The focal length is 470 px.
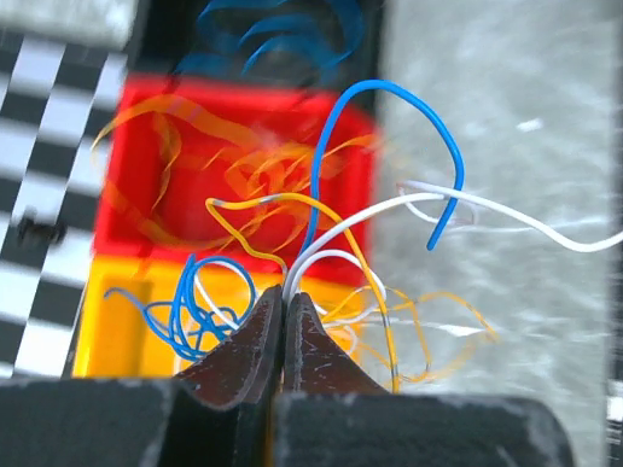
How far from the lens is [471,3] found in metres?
0.410

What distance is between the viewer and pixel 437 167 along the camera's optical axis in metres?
0.385

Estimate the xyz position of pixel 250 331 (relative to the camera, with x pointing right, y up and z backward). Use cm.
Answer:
(-1.4, -2.2, -10.6)

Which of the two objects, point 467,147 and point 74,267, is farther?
point 467,147

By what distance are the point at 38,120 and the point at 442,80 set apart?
330 millimetres

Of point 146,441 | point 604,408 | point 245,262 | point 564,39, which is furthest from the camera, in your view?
point 564,39

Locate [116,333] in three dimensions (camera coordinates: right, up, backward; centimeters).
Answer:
(-13.4, -6.9, -32.1)

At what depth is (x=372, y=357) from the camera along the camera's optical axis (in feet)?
1.181

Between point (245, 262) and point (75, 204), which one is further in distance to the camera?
point (75, 204)

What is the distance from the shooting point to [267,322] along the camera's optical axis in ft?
0.364

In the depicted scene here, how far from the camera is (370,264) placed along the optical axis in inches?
14.62

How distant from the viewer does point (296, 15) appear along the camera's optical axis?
15.80 inches

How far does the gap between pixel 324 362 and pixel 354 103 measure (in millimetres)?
277

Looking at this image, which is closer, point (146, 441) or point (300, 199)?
point (146, 441)

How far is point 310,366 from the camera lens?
86mm

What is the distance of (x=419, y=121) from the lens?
1.285ft

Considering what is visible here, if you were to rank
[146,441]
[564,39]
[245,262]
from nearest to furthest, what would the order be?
[146,441] → [245,262] → [564,39]

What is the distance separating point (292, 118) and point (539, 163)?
207 mm

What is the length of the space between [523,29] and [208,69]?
0.269m

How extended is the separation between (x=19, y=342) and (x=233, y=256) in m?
0.186

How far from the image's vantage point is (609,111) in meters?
0.391

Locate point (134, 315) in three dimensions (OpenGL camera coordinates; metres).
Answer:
(-0.131, -0.061, -0.346)

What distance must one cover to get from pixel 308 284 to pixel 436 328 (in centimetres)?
12.8
